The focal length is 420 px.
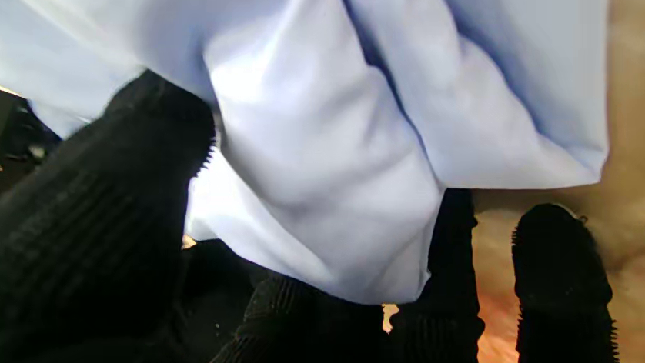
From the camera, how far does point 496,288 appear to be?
0.460 feet

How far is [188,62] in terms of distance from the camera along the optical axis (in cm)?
7.2

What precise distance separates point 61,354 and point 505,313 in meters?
0.138

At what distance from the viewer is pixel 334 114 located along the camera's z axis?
0.070 meters

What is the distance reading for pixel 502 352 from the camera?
16.2cm

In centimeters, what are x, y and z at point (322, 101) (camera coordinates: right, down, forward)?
(0.0, -1.3, 6.9)

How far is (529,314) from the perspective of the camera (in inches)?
4.15

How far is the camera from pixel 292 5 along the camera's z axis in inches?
2.54

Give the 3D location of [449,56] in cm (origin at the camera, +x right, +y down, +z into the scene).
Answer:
(2.0, -2.0, 6.8)

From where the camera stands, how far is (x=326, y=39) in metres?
0.066

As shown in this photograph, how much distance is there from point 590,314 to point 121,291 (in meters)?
0.102

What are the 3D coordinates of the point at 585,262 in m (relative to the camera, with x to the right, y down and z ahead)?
(0.063, 0.019, 0.102)

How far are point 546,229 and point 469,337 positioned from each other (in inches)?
1.30

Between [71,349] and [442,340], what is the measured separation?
0.268 feet

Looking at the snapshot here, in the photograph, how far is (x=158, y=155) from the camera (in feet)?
0.205

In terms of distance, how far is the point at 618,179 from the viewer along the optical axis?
92 mm
